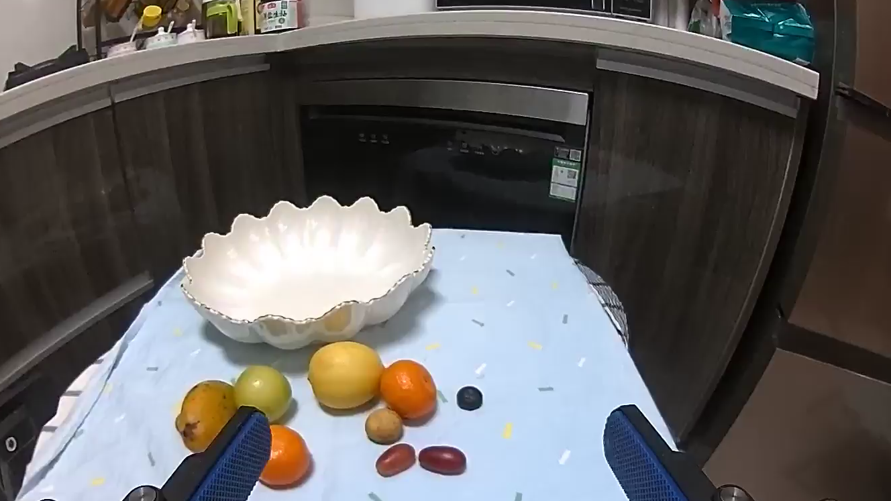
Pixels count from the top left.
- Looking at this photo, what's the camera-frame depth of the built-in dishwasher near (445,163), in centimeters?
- 68.9 cm.
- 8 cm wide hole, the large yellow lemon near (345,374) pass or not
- Yes.
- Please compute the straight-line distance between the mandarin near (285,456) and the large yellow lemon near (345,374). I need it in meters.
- 0.079 m.
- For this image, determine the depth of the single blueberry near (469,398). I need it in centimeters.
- 32.1 cm.
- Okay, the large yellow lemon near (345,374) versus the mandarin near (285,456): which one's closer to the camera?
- The mandarin.
